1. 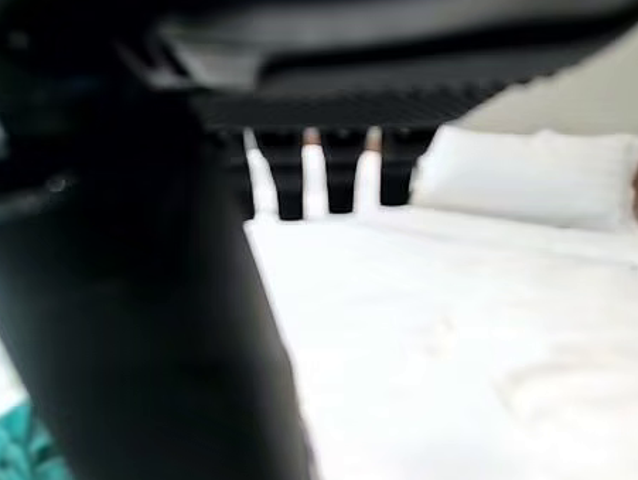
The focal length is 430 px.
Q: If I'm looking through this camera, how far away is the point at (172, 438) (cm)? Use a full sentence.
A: The z-distance from the camera to the point at (172, 438) is 7.0 cm.
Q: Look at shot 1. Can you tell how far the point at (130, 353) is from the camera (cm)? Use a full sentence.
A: The distance from the camera to the point at (130, 353) is 6.5 cm.
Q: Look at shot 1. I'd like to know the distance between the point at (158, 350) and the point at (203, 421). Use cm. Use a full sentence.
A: The Euclidean distance from the point at (158, 350) to the point at (203, 421) measures 1.4 cm.
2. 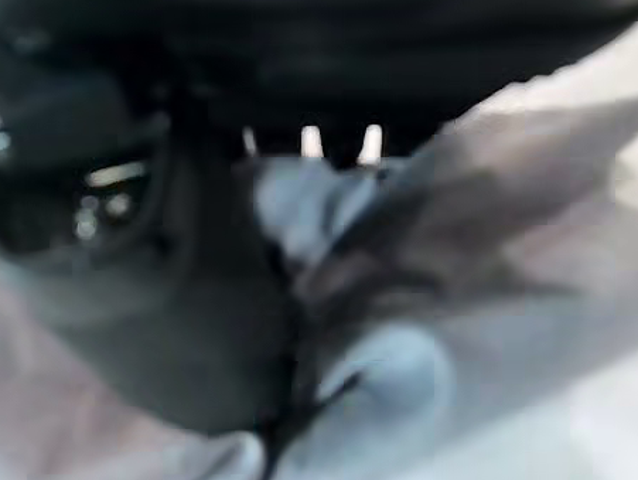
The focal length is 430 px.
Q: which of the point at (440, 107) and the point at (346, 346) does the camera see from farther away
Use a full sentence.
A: Looking at the point at (440, 107) and the point at (346, 346), the one further back is the point at (346, 346).
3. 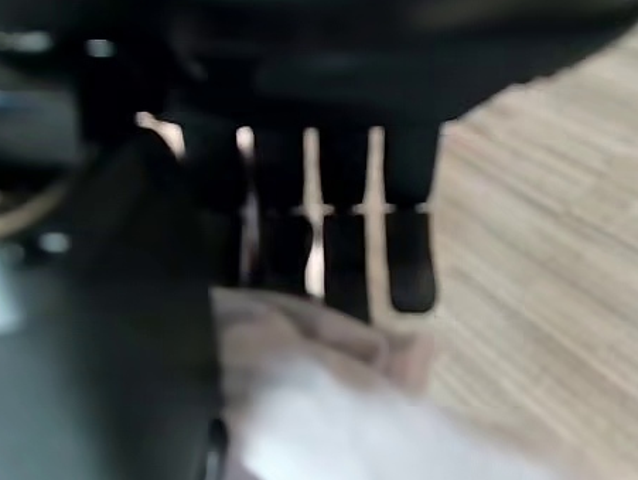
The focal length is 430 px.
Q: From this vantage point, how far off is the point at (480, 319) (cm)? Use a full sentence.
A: The distance between the camera and the point at (480, 319) comes out to 70.0 cm.
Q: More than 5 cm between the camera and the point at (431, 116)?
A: yes
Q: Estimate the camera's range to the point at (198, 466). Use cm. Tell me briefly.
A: The point at (198, 466) sits 8.3 cm from the camera.
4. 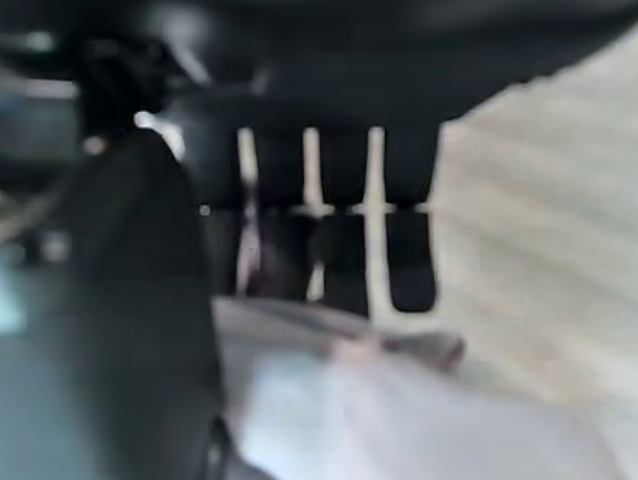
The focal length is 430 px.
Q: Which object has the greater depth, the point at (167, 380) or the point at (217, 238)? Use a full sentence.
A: Between the point at (217, 238) and the point at (167, 380), the one that lies farther from the camera is the point at (217, 238).
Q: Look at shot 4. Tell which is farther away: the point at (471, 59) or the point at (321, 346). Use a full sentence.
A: Between the point at (471, 59) and the point at (321, 346), the greater distance from the camera belongs to the point at (321, 346).
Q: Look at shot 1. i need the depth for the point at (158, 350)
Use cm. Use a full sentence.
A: The estimated depth of the point at (158, 350) from the camera is 6.5 cm.
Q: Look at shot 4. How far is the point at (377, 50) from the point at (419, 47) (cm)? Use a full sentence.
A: The real-world distance between the point at (377, 50) and the point at (419, 47) is approximately 0.6 cm.
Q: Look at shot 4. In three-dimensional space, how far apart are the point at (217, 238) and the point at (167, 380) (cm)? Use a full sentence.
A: The estimated distance from the point at (167, 380) to the point at (217, 238) is 4.5 cm.
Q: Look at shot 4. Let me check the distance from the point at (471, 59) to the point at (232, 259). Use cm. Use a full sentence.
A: distance from the point at (471, 59) to the point at (232, 259) is roughly 7.4 cm
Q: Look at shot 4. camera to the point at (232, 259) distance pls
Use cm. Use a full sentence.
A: The distance from the camera to the point at (232, 259) is 11.1 cm.
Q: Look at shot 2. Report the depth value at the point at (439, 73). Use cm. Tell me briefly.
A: The point at (439, 73) sits 6.1 cm from the camera.
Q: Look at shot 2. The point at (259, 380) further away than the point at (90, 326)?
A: yes
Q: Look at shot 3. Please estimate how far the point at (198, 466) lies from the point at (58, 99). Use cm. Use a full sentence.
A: The Euclidean distance from the point at (198, 466) to the point at (58, 99) measures 6.7 cm.
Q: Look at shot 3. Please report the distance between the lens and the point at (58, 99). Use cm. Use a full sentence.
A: The camera sees the point at (58, 99) at a depth of 5.5 cm.
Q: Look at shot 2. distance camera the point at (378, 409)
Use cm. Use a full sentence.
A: The point at (378, 409) appears at a camera distance of 10.8 cm.
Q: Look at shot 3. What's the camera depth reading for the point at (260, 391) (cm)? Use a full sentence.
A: The distance between the camera and the point at (260, 391) comes out to 9.3 cm.
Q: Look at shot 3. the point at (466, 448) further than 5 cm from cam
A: yes
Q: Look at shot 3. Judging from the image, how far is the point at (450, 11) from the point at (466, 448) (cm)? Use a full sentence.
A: The actual distance between the point at (450, 11) and the point at (466, 448) is close to 9.4 cm.
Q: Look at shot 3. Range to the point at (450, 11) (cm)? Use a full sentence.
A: The camera sees the point at (450, 11) at a depth of 5.0 cm.
